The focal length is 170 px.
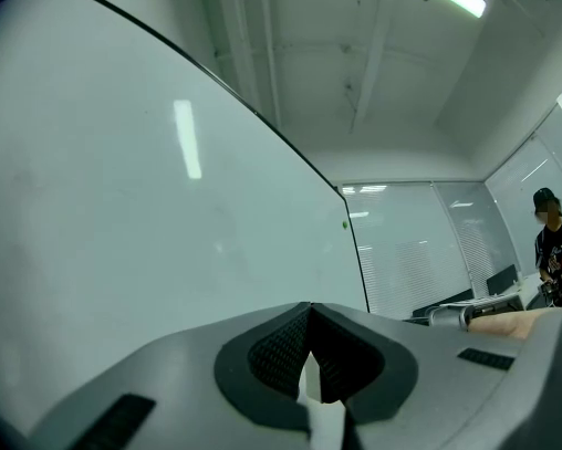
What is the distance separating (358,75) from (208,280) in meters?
2.452

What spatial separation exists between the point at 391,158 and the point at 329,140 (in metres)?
0.798

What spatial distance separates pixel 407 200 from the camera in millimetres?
1471

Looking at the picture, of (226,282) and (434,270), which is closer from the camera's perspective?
(226,282)

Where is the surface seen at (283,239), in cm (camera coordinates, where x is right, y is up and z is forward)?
(0.5, -2.7, 31.0)

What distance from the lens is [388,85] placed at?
1467 mm

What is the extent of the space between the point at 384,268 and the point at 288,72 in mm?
2321

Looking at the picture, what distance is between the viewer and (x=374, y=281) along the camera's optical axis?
1277mm

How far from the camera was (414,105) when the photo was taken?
1.610m

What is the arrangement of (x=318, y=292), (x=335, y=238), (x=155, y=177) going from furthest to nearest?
(x=335, y=238) > (x=318, y=292) > (x=155, y=177)

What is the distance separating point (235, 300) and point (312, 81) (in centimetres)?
230.9

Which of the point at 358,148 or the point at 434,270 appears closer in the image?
the point at 434,270

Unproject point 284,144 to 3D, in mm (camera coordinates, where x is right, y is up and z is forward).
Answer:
(6, 223, 436)

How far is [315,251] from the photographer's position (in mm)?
386

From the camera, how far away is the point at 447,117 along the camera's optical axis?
5.268 ft

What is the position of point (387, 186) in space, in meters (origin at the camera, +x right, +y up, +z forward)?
(1.152, 0.428, 1.561)

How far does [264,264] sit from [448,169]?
2.681m

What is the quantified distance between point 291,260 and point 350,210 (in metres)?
1.403

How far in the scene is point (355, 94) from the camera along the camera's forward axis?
5.502ft

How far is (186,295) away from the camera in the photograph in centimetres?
15.8

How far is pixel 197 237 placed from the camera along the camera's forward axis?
189 mm

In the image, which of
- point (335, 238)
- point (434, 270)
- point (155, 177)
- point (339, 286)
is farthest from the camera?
point (434, 270)
